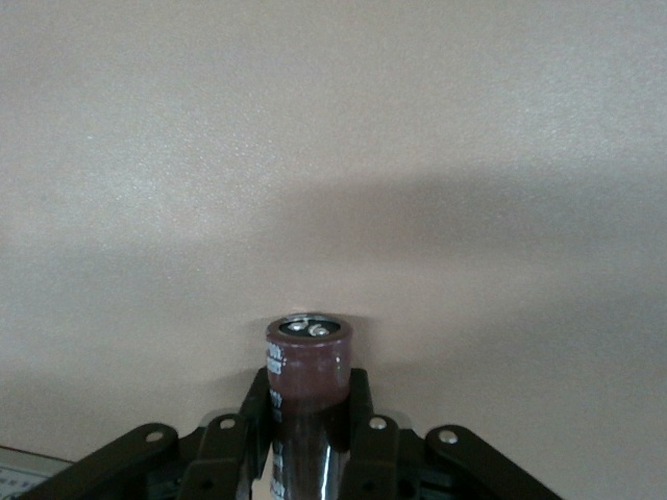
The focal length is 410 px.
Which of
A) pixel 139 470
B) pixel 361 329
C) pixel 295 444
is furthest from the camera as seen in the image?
pixel 361 329

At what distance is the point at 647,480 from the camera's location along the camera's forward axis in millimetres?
159

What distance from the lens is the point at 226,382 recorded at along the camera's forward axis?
15.9 cm

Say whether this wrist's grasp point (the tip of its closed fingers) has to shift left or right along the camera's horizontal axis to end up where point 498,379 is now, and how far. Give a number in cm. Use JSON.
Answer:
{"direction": "right", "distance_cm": 7.3}

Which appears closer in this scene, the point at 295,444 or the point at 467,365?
the point at 295,444

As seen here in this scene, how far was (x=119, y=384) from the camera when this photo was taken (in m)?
0.161

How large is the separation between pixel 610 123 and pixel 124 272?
0.608ft

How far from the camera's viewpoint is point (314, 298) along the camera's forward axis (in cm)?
15.3

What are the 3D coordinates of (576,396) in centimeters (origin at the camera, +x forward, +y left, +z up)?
(15.5, -9.3, -5.5)

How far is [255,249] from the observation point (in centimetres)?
15.1

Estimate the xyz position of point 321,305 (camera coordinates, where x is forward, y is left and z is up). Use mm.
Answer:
(153, 6, -19)

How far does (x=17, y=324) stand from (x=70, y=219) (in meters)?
0.049

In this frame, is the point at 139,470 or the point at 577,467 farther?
the point at 577,467

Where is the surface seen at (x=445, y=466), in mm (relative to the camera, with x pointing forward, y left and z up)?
(101, -27, -53)

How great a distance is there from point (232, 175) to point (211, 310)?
52 millimetres

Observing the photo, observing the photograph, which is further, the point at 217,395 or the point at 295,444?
the point at 217,395

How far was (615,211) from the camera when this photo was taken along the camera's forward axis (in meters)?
0.144

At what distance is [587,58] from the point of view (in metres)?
0.137

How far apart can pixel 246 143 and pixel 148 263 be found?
0.194 feet

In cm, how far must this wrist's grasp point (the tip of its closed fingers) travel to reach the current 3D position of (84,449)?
9.6

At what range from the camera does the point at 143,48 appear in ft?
0.465

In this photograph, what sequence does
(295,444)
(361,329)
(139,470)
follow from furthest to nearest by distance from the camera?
(361,329), (295,444), (139,470)

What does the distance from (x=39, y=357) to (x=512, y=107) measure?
205 mm

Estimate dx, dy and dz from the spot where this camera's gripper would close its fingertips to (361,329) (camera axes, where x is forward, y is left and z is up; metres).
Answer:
(-0.010, -0.020, 0.034)

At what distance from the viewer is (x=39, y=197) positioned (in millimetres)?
151

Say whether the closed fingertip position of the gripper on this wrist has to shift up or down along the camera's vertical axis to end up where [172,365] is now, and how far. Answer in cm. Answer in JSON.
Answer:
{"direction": "up", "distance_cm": 1.8}

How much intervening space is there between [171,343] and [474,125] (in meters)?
0.140
